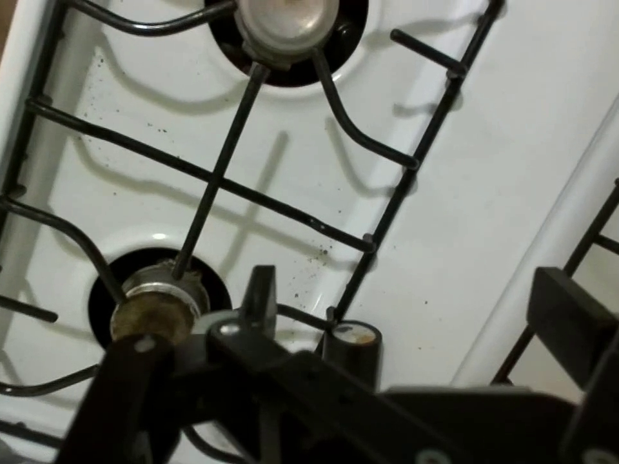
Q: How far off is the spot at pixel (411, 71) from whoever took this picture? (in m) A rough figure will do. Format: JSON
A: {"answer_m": 0.31}
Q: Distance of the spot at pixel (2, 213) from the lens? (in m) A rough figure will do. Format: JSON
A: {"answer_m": 0.30}
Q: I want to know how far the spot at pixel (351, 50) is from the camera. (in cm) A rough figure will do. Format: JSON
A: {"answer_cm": 30}
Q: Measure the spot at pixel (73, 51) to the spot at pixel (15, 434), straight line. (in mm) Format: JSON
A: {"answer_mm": 259}
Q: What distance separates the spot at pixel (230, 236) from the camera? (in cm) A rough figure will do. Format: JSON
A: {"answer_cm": 33}
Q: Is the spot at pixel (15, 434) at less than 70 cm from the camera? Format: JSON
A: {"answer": true}
